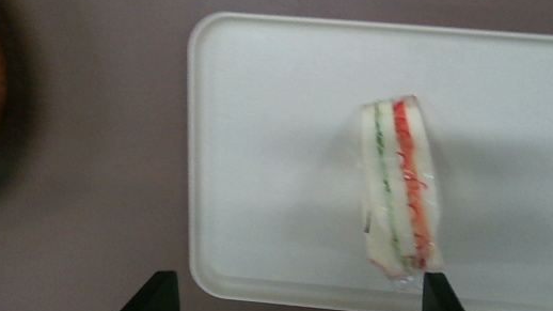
What advance is still needed to bring the fingertips level with the pale tray located at (x=268, y=182)? Tell me briefly.
=> Around 8.7 in forward.
What is the current distance between the fingertips and the sandwich located at (x=401, y=192)? Tell me briefly.
=> My estimate: 6.4 in.
State the lateral offset of the pale tray located at (x=268, y=182) with respect to the gripper tips. Tell me briefly.
=> About 1.9 in to the left.
